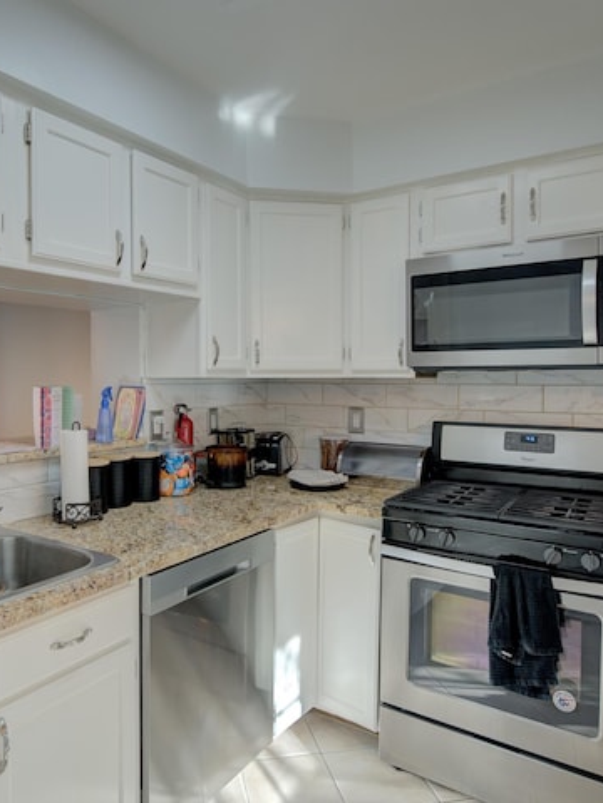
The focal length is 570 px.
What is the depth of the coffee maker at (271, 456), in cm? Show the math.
Endpoints: (273, 430), (273, 475)
True span ≈ 21.9 cm
Apparent span = 475 − 430 = 45 px
Depth = focal length × true span ÷ apparent span = 570 × 21.9 ÷ 45 = 277.4 cm
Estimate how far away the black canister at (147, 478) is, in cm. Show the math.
Endpoints: (146, 455), (146, 502)
True span ≈ 17.9 cm
Apparent span = 502 − 455 = 47 px
Depth = focal length × true span ÷ apparent span = 570 × 17.9 ÷ 47 = 217.1 cm
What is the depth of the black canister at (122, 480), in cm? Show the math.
Endpoints: (120, 459), (119, 508)
True span ≈ 17.8 cm
Apparent span = √((120 − 119)² + (508 − 459)²) = 49 px
Depth = focal length × true span ÷ apparent span = 570 × 17.8 ÷ 49 = 207.1 cm
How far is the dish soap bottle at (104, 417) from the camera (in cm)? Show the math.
Endpoints: (106, 386), (103, 443)
True span ≈ 23.7 cm
Apparent span = √((106 − 103)² + (443 − 386)²) = 57 px
Depth = focal length × true span ÷ apparent span = 570 × 23.7 ÷ 57 = 237.0 cm
